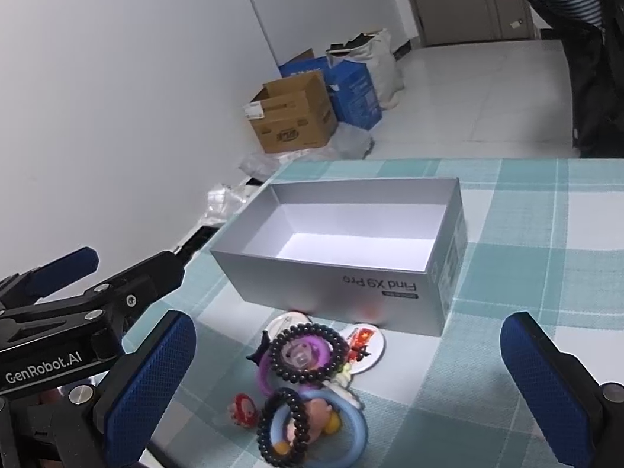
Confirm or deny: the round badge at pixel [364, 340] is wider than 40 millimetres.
No
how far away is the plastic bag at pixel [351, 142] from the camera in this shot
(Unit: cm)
Estimated at 130.5 centimetres.
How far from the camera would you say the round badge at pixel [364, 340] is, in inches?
It's about 9.2 inches away.
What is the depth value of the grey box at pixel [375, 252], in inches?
12.3 inches, roughly.
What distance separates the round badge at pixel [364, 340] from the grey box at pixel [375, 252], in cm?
I'd say 9.4 centimetres.
